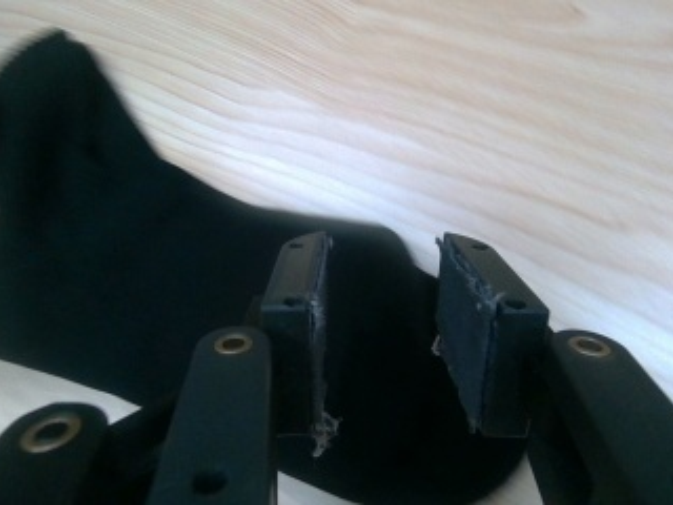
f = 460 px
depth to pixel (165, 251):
17.9 centimetres
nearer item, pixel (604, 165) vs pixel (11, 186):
Pixel (604, 165)
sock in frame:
Yes
